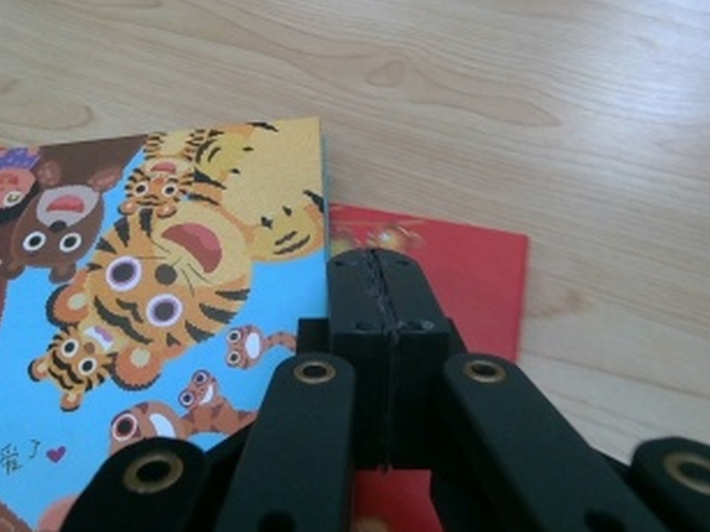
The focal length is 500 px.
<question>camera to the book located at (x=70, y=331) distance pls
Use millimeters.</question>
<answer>111 mm</answer>
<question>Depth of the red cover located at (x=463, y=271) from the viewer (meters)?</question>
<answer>0.125 m</answer>
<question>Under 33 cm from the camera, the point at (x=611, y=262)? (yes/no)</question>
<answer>yes</answer>
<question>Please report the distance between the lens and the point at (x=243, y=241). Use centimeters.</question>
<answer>12.0 cm</answer>
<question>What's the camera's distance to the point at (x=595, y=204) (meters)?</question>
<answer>0.145 m</answer>
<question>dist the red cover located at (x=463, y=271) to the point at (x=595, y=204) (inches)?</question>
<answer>1.9 in</answer>
